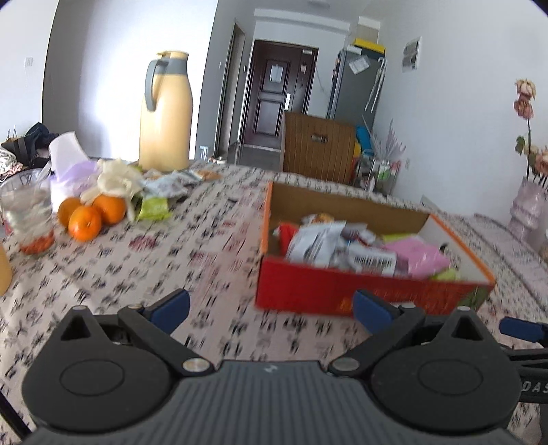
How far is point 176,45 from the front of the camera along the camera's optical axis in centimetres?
211.7

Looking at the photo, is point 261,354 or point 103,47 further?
point 103,47

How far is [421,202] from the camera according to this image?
5.145ft

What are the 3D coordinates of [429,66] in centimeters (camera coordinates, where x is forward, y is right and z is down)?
(142.5, 123.9, -127.0)

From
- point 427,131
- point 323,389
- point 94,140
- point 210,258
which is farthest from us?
point 94,140

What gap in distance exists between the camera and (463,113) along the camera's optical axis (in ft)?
3.57

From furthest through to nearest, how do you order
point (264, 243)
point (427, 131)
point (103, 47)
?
point (103, 47), point (427, 131), point (264, 243)

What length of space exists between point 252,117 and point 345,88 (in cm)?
225.2

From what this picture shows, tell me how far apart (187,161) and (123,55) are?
2.87 m

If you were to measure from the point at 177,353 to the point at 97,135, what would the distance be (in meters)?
3.64

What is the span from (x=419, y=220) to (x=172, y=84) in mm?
620

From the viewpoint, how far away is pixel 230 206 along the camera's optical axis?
47.4 centimetres

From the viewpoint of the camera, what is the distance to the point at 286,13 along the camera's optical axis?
3249 mm

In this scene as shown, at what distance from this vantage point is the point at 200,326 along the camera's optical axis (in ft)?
0.75

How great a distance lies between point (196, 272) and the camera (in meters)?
0.30

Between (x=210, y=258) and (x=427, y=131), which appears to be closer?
(x=210, y=258)

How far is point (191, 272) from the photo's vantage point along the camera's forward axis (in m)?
0.30

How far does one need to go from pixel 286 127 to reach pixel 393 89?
74.29 inches

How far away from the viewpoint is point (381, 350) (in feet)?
0.21

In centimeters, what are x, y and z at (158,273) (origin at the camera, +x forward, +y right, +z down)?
(28.1, -13.6, 5.4)

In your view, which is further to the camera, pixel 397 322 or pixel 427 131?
pixel 427 131

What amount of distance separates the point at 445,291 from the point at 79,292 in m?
0.42

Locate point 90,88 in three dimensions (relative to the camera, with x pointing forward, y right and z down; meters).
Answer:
(2.323, -2.354, -1.813)
